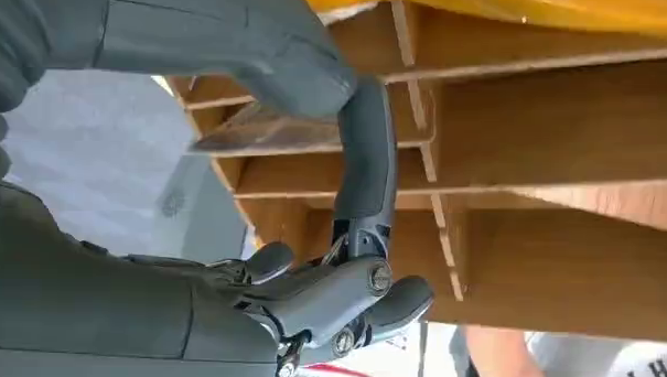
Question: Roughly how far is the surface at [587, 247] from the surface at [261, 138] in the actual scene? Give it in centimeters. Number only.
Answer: 17.6

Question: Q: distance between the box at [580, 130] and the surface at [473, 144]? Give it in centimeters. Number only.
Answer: 4.0

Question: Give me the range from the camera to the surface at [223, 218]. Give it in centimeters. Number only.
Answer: 141.9

